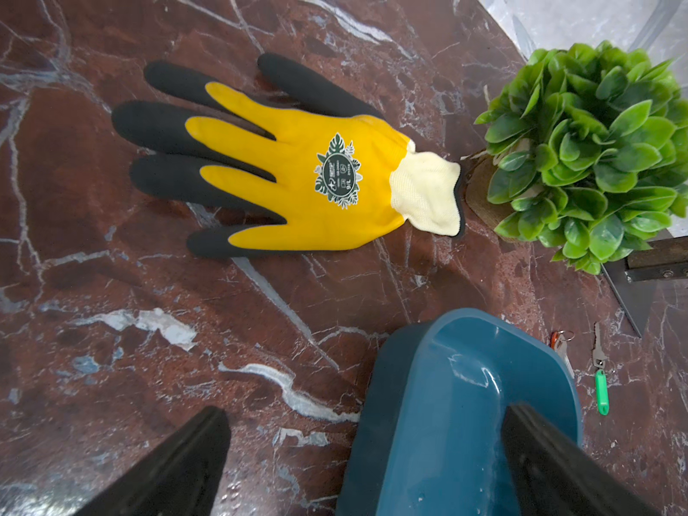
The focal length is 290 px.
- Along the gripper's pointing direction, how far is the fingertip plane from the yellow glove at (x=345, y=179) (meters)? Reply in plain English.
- To be level with the yellow glove at (x=345, y=179), the gripper must still advance 0.147 metres.
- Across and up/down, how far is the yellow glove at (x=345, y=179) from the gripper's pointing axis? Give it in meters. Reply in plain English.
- The in-plane displacement from the gripper axis to the yellow glove at (x=345, y=179) amounts to 0.014 metres to the left and 0.040 metres up.
